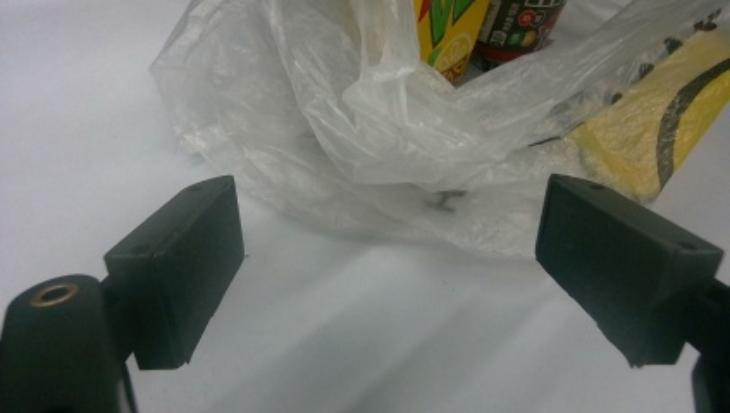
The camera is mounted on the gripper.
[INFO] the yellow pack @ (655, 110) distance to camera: 170 mm
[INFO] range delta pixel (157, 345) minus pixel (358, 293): -72 mm
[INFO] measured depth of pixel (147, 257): 66 mm
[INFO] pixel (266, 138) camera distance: 174 mm
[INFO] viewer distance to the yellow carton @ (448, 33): 186 mm
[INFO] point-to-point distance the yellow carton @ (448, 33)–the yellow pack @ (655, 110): 102 mm
